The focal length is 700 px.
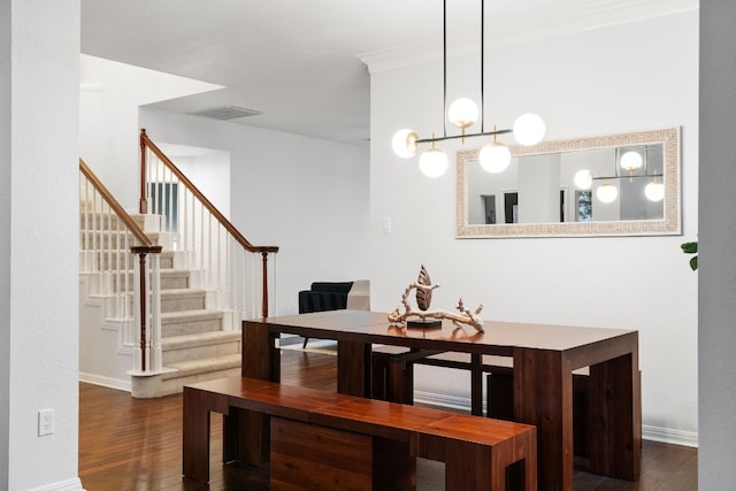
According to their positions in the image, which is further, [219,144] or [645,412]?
[219,144]

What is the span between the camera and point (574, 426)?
3771 millimetres

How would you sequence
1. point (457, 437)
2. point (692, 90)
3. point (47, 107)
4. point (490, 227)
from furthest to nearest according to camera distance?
point (490, 227) → point (692, 90) → point (47, 107) → point (457, 437)

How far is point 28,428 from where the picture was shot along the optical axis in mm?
2959

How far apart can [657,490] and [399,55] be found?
337 cm

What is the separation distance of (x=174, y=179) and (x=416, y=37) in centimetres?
484

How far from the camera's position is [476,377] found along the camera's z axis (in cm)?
389

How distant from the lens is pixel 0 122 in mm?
2928

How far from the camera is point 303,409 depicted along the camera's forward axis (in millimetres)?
3016

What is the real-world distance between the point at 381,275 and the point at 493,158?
89.0 inches

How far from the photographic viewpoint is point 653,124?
4133 millimetres

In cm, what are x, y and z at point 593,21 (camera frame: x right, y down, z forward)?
(139, -138, 430)

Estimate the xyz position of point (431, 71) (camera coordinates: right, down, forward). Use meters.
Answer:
(0.46, -1.26, 5.08)

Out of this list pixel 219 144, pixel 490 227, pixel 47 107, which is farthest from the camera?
pixel 219 144

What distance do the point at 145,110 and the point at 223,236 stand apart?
5.89 ft

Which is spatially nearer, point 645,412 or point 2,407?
point 2,407

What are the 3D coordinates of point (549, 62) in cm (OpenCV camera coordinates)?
(117, -118, 452)

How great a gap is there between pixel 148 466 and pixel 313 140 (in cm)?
619

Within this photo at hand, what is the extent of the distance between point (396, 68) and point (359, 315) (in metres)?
2.07

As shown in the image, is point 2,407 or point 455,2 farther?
point 455,2

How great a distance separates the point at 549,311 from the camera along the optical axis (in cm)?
454

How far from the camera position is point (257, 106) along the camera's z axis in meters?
7.18

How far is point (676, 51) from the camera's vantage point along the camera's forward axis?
4.04 metres
